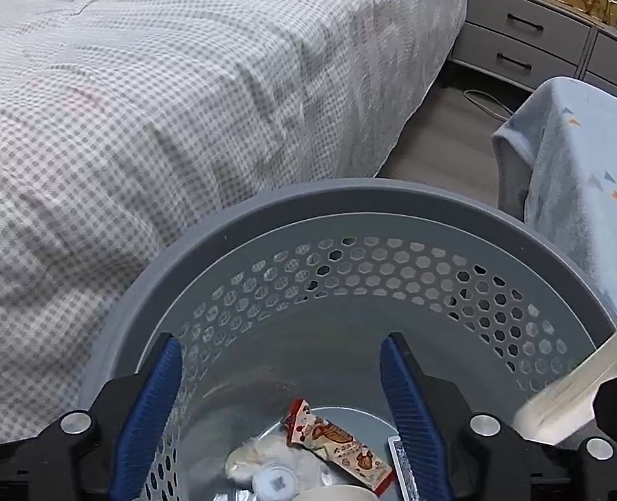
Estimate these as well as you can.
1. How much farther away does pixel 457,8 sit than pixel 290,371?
About 68.4 centimeters.
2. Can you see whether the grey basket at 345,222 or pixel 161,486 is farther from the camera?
The grey basket at 345,222.
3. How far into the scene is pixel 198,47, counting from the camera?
About 27.8 centimeters.
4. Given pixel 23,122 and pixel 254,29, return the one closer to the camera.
Pixel 23,122.
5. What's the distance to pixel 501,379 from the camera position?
About 25.2 centimeters.
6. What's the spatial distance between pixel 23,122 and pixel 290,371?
About 26.3 centimeters.
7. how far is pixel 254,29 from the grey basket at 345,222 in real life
About 19.5 centimeters.
